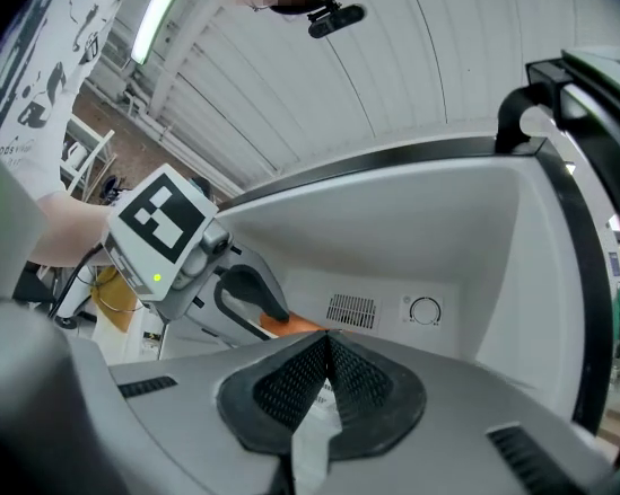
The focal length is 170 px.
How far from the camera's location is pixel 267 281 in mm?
192

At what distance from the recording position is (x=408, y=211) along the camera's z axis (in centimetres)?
11.1

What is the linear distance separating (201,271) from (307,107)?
1952 mm

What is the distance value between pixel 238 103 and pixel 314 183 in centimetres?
226.2

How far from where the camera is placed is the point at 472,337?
11.9 centimetres

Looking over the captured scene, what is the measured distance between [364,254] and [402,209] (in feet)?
0.318

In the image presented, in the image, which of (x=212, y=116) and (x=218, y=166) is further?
(x=218, y=166)

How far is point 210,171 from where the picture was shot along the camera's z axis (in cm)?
227.9

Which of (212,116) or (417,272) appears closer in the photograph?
(417,272)

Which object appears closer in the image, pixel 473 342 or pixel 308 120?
pixel 473 342

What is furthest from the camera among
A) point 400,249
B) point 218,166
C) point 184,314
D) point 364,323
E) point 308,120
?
point 218,166

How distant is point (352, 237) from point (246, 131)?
7.963ft

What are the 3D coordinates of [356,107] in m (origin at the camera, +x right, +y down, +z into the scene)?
(0.413, -1.342, 1.310)

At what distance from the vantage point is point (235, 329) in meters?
0.149

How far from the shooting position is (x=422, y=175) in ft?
0.273

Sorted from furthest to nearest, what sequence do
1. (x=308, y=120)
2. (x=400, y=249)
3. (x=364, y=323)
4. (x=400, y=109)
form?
(x=308, y=120) > (x=400, y=109) > (x=364, y=323) > (x=400, y=249)

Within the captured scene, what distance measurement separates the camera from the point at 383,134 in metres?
1.473

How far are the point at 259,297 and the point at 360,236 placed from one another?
134 millimetres

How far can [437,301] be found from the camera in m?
0.202

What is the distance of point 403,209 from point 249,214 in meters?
0.171

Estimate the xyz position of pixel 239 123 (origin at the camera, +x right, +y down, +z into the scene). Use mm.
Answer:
(-902, -1537, 1790)

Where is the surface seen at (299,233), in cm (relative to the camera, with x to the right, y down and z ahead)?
(-1.2, -1.7, 20.7)

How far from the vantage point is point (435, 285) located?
0.696ft
